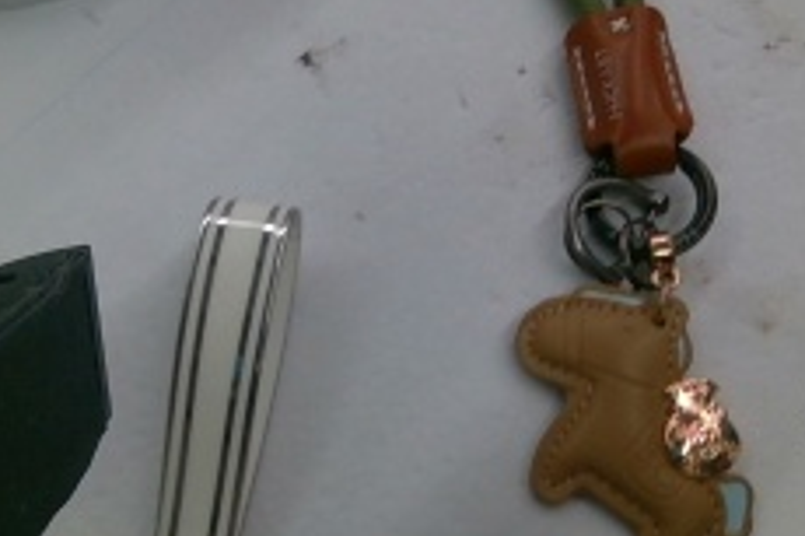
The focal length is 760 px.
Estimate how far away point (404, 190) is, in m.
0.17
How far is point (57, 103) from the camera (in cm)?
18.2
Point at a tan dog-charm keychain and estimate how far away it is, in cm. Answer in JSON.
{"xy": [631, 345], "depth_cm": 15.2}
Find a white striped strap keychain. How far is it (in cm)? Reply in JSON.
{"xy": [225, 397], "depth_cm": 13.9}
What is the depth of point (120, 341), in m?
0.16
